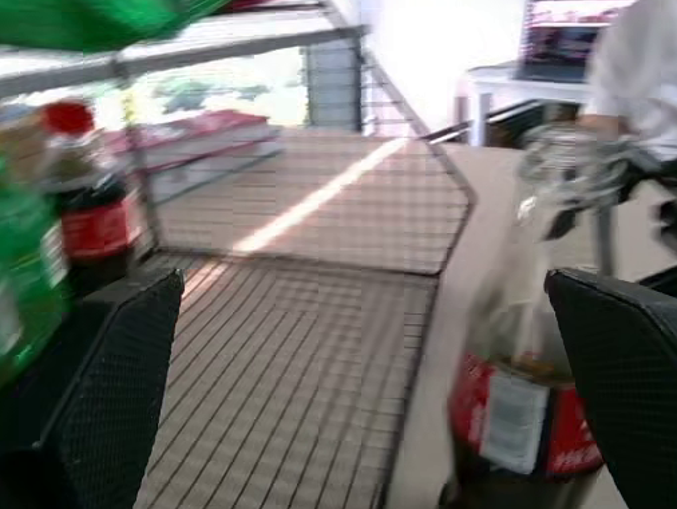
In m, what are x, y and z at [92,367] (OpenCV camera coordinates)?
(-0.030, 0.014, 0.063)

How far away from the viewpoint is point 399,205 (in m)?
0.572

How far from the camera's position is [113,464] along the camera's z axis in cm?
6.7

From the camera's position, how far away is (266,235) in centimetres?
52.4

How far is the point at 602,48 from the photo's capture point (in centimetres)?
92.9

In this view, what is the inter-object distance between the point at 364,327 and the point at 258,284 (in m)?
0.108

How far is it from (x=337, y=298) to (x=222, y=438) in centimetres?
15.6

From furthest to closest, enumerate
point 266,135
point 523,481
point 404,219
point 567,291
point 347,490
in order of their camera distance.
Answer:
point 266,135, point 404,219, point 347,490, point 523,481, point 567,291

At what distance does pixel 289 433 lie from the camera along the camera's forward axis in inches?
11.66

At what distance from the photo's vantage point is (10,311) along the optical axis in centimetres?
24.5

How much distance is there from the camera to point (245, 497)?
0.260 meters

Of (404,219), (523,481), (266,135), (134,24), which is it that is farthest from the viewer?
(266,135)

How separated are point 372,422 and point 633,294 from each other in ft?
0.777

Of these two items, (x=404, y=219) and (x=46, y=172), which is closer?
(x=46, y=172)

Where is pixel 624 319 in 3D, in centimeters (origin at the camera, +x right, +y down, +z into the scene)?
(4.2, 1.0, 7.9)

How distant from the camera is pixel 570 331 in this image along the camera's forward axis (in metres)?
0.097

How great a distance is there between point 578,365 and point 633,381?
17 millimetres

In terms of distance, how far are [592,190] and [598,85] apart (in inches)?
34.82

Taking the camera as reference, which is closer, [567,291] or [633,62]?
[567,291]

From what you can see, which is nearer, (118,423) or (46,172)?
(118,423)

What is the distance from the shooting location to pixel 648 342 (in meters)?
0.073

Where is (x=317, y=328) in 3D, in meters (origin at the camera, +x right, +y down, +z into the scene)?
(-0.015, 0.053, 0.382)

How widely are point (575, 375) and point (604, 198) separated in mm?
102
